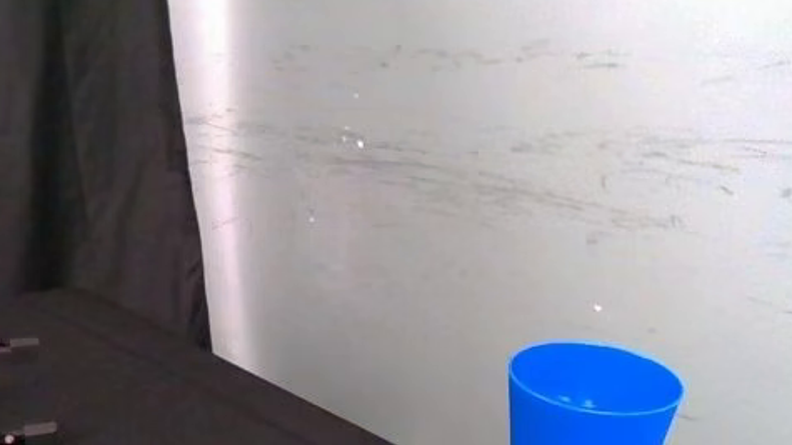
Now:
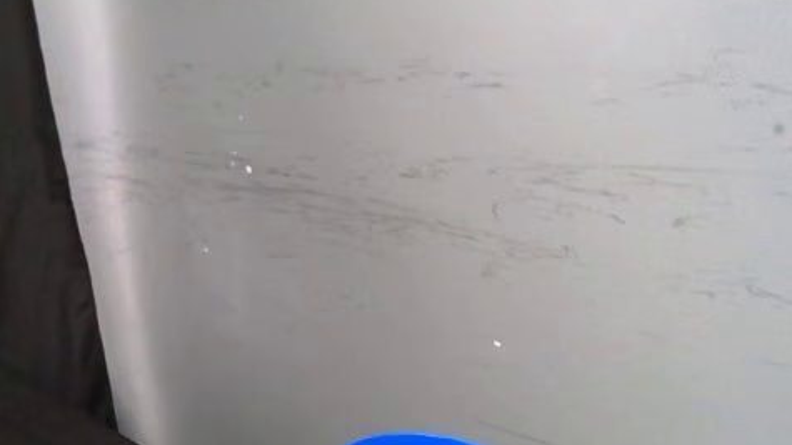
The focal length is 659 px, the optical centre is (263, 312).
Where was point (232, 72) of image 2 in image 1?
[350, 53]
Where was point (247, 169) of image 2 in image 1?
[359, 143]
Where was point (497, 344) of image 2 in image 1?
[598, 308]
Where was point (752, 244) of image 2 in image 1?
out of view
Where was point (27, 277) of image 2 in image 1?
[145, 241]
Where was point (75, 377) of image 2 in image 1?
[182, 335]
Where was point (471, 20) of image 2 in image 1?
[591, 4]
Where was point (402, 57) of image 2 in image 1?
[521, 39]
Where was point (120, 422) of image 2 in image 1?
hidden
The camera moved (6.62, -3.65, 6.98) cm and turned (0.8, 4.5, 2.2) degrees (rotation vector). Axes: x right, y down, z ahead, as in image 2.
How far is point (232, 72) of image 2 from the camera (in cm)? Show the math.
Match in image 1: (350, 53)
Lens distortion: small
Without the rotation = (350, 53) rotated by (-0.8, -4.5, -2.2) degrees = (288, 63)
Parallax in x = 288 - 232 = 56 px
Pixels from centre = 288 - 263 = 25 px
Depth = (focal length * move right - pixels from centre * move ahead) / parallax = (659 * 6.62 - 25 * 6.98) / 56 = (4362.58 - 174.5) / 56 = 4188.08 / 56 = 74.8 cm
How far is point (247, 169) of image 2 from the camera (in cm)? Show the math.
Match in image 1: (359, 143)
Lens distortion: small
Without the rotation = (359, 143) rotated by (-0.8, -4.5, -2.2) degrees = (300, 152)
Parallax in x = 300 - 247 = 53 px
Pixels from centre = 300 - 263 = 37 px
Depth = (focal length * move right - pixels from centre * move ahead) / parallax = (659 * 6.62 - 37 * 6.98) / 53 = (4362.58 - 258.26) / 53 = 4104.32 / 53 = 77.4 cm
